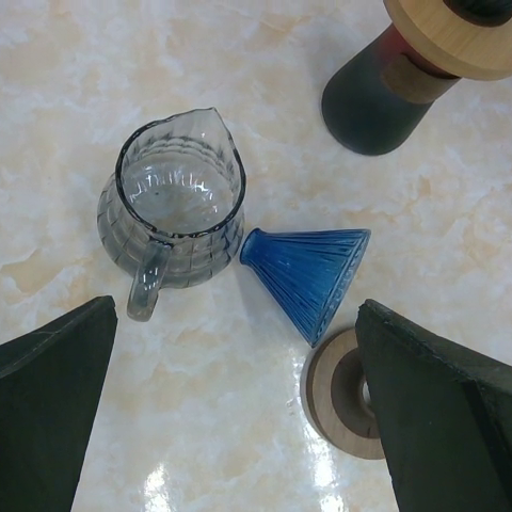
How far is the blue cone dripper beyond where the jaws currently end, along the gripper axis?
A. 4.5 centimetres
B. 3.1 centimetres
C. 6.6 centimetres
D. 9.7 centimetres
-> D.
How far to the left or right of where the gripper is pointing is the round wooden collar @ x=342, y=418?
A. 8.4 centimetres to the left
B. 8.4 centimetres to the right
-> B.
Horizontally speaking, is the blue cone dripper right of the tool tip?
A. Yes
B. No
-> A.
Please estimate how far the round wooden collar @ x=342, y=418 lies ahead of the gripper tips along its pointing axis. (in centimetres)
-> 2.8 centimetres
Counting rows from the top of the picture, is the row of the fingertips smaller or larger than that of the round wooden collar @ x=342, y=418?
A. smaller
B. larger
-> A.
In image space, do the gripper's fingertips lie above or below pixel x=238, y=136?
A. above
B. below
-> B.
